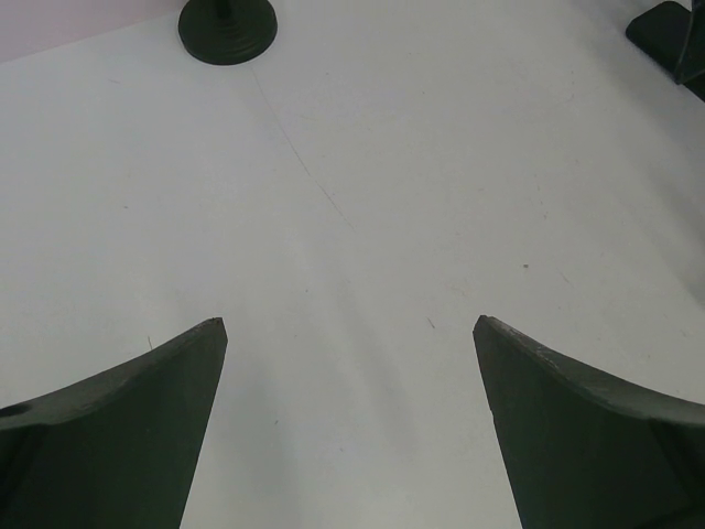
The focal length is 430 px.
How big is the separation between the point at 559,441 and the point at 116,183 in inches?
17.61

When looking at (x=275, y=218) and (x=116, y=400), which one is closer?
(x=116, y=400)

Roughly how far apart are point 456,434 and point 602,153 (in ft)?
1.037

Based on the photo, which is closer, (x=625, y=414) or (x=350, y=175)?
(x=625, y=414)

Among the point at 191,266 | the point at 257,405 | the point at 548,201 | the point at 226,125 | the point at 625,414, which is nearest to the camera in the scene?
the point at 625,414

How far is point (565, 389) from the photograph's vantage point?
86 millimetres

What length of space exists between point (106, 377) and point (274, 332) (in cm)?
27.3

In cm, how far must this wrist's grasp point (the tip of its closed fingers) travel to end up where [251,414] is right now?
23.1

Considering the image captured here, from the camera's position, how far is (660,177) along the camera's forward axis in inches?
16.70

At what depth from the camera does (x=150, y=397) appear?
9.6 centimetres

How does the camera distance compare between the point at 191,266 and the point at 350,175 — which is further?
the point at 350,175

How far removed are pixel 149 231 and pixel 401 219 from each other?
0.775ft

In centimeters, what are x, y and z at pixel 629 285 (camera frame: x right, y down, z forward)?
(24.5, 1.6, 38.3)

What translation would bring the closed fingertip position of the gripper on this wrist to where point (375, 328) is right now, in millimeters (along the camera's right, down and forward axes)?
(18, 34, 218)

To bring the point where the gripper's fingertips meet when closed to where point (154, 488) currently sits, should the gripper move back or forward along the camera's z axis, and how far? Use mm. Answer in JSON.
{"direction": "back", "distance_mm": 52}

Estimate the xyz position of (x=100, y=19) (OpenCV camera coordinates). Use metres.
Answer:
(-0.286, -0.278, 0.477)

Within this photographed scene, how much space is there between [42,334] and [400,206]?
0.334 m

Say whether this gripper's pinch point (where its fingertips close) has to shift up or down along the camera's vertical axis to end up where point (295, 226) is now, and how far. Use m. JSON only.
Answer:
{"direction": "up", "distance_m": 0.056}

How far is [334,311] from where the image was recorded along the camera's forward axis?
1.224ft

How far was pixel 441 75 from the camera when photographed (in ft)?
1.543

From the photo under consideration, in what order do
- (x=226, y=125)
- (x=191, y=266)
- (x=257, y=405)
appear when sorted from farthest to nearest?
(x=226, y=125), (x=191, y=266), (x=257, y=405)

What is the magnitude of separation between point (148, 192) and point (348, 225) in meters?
0.198

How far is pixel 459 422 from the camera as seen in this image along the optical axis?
0.341 meters

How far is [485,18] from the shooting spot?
502 mm

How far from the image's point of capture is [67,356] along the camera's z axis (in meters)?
0.357

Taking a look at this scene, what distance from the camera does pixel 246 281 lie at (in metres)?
0.382

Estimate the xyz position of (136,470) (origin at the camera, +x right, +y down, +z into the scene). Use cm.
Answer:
(-4.6, 4.2, 8.9)
